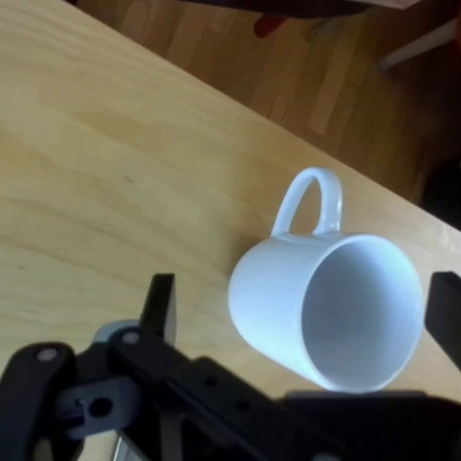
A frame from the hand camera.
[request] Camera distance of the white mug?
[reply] 31.3 cm
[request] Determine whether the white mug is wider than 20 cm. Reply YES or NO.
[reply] NO
